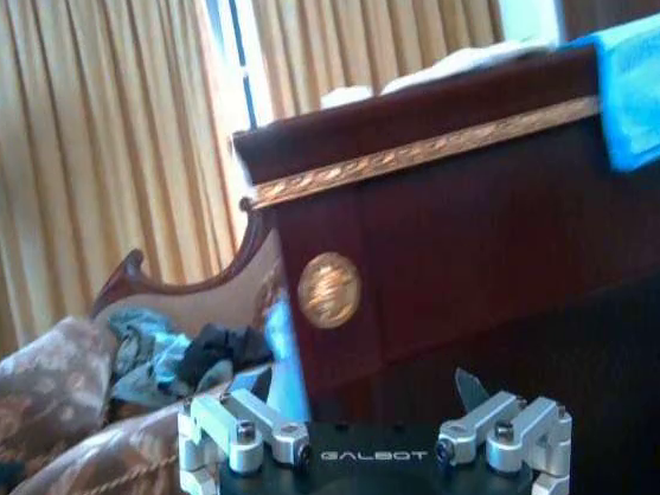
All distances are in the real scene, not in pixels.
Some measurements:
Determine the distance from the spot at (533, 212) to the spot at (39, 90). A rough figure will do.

2.9 m

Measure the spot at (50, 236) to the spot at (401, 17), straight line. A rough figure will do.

2.6 m

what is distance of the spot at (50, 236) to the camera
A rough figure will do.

2.4 m

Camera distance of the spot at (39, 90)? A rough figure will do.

2.4 m

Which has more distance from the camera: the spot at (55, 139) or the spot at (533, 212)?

the spot at (55, 139)

